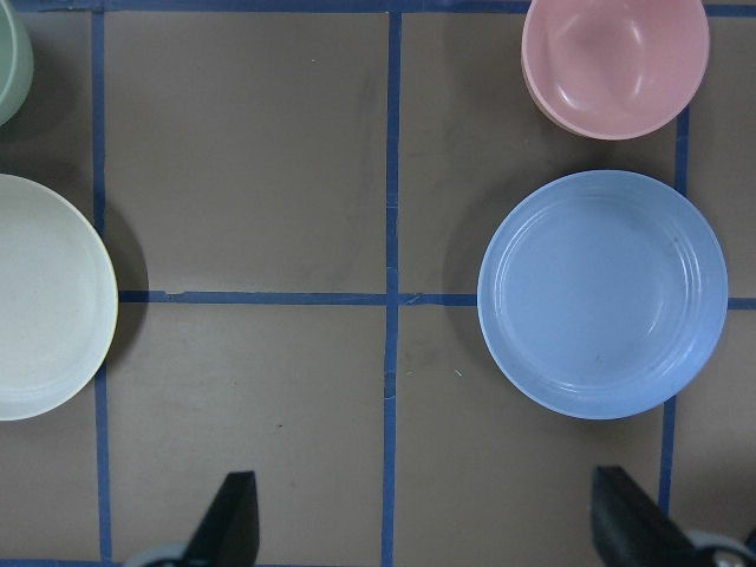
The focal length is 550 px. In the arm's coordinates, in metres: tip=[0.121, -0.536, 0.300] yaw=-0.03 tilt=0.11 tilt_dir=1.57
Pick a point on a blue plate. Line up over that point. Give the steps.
Blue plate: at (603, 293)
Where the gripper would land: (397, 349)
Offset right in the picture ~ 0.173 m
Offset up in the picture ~ 0.044 m
Picture right, in the arm's axes = (cos(yaw), sin(yaw)) = (cos(-0.03), sin(-0.03)) = (1.000, -0.030)
Picture up, in the arm's axes = (-sin(yaw), cos(yaw)) = (0.030, 1.000)
Move = offset right * picture right + offset up * picture up = 0.173 * (1.000, -0.030) + 0.044 * (0.030, 1.000) = (0.174, 0.039) m
Goal = tip + move = (0.121, -0.536) + (0.174, 0.039) = (0.295, -0.497) m
Distance to move = sqrt(0.174**2 + 0.039**2) = 0.178 m
Lined up before moving (within 0.02 m)? 0.178 >= 0.02, so no
